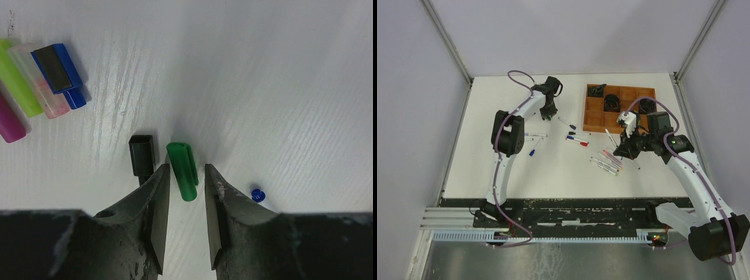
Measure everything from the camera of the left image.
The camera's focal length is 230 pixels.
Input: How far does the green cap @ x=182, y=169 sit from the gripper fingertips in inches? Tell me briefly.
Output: Looks like 0.3 inches.
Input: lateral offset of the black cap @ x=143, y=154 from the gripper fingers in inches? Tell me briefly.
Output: Approximately 1.0 inches to the left.
